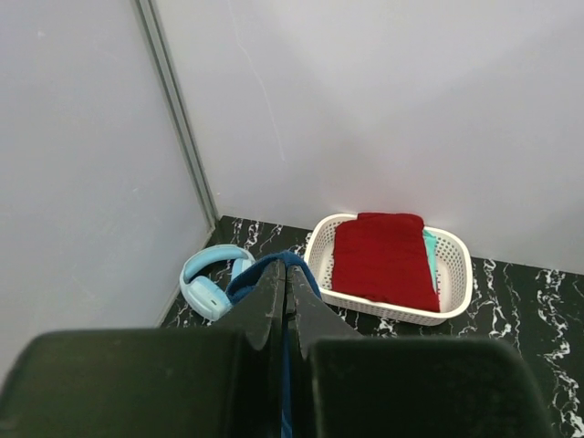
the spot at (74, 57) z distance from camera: 0.53 m
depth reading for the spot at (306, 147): 0.78 m
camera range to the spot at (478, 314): 0.78 m
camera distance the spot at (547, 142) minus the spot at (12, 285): 0.13 m
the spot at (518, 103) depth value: 0.60 m
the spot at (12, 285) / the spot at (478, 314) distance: 0.86 m
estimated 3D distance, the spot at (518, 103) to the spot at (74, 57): 0.72 m
